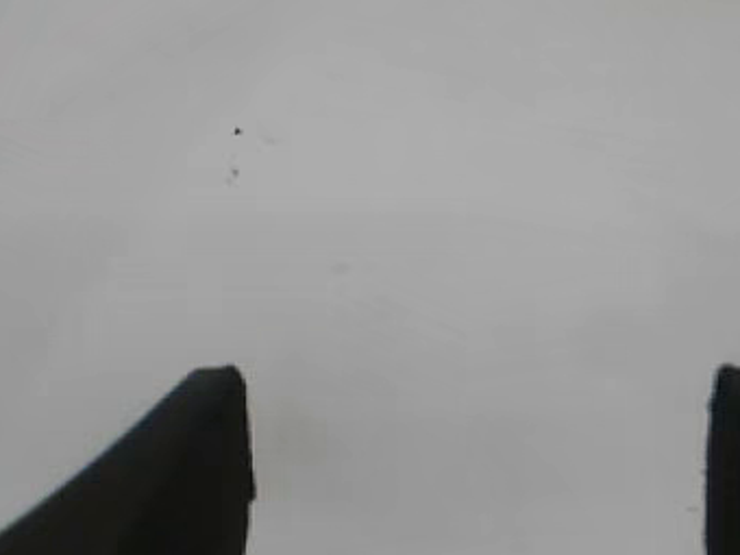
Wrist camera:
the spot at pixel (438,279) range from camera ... 39 cm
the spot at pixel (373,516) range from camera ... 35 cm
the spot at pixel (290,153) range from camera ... 42 cm
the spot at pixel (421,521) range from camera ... 35 cm
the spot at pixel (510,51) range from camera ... 44 cm
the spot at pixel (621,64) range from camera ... 43 cm
